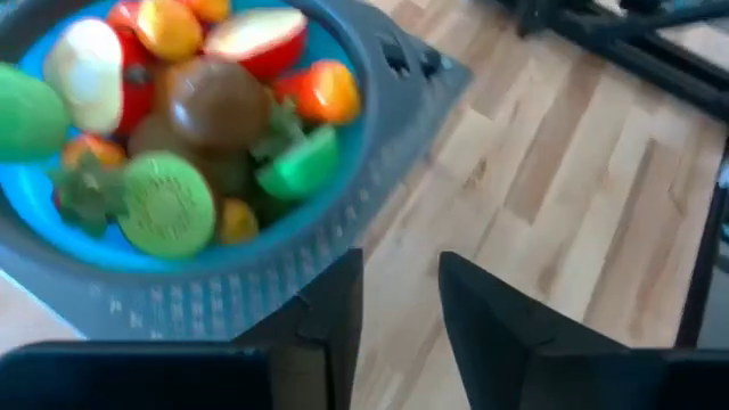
Along the viewing direction, how far away is the spot at (623,220) (cm)? Tell me briefly.
The scene depth at the spot at (623,220) is 45.7 centimeters.
what is the distance from camera to the spot at (693,186) minus the distance to the spot at (422,368)
(Unit: cm) Answer in a sentence.
Relative to the camera, the spot at (693,186) is deeper than the spot at (422,368) by 13.4 centimeters.
How long would a straight line from the spot at (78,100) to the spot at (89,232) be (cm)? Answer in a sentence.
A string stretched from the spot at (78,100) to the spot at (89,232) would measure 7.3 centimeters.
Please verify whether the lens is less than 37 centimeters from the spot at (332,173). Reply YES or NO.
YES
For this image, determine the depth of the spot at (78,100). (Unit: cm) Answer in a sentence.
As far as I can tell, the spot at (78,100) is 18.9 centimeters from the camera.
